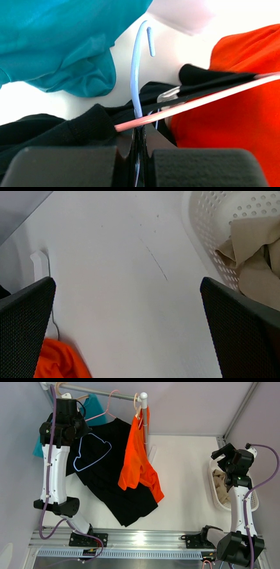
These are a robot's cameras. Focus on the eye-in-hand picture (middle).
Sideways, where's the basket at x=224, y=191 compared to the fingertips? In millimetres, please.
130 mm right
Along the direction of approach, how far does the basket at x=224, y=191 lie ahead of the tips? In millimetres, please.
200 mm
